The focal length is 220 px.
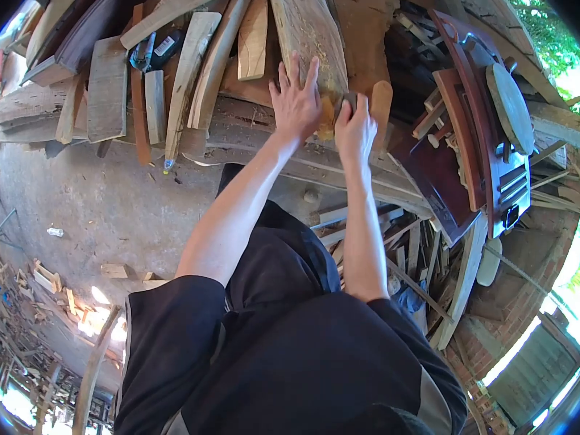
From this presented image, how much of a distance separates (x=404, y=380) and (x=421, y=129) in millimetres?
564

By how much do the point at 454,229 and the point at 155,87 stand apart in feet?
3.127

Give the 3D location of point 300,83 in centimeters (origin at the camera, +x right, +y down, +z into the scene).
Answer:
(2.1, -26.1, 37.6)

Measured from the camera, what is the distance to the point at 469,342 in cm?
169.9

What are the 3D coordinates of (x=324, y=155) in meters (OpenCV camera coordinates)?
(0.109, -0.195, 0.674)

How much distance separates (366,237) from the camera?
0.385 meters

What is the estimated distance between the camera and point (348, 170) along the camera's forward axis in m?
0.392

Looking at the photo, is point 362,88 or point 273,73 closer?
point 273,73

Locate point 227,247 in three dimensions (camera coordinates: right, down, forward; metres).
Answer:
(-0.087, 0.042, 0.301)

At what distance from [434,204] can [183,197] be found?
1.370 metres

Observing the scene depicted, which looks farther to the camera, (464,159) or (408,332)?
(464,159)

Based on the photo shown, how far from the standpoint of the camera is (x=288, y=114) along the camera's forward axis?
38.0 centimetres

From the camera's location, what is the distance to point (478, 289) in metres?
1.678

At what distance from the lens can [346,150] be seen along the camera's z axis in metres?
0.384

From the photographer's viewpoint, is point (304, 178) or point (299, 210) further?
point (299, 210)

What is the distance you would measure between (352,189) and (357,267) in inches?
5.60

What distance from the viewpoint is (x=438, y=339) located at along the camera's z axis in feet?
6.148

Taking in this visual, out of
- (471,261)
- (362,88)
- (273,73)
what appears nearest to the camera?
(273,73)

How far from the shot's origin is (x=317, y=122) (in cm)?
38.5

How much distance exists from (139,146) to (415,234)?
178.1 centimetres

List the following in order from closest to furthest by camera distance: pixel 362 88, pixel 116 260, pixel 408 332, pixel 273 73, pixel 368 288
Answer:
1. pixel 408 332
2. pixel 368 288
3. pixel 273 73
4. pixel 362 88
5. pixel 116 260

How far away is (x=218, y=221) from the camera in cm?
29.4

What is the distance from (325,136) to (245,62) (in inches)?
9.44
